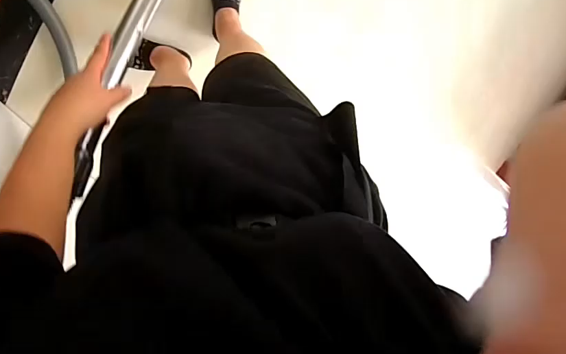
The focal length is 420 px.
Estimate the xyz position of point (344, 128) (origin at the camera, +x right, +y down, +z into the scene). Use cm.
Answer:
(8.6, -6.7, 58.0)

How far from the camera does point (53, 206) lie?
369mm

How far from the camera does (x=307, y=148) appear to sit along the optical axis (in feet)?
1.637

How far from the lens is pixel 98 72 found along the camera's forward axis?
469 millimetres

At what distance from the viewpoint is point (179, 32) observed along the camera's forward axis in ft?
3.532

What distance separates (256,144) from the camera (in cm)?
47.0

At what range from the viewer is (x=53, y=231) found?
35.9cm

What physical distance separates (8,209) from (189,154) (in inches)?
7.62

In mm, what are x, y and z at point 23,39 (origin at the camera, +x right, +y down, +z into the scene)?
(-705, -397, 964)

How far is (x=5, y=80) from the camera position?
1007mm

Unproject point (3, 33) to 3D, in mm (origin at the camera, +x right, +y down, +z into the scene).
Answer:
(-760, -417, 933)

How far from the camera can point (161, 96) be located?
526mm

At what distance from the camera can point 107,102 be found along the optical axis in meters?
0.456
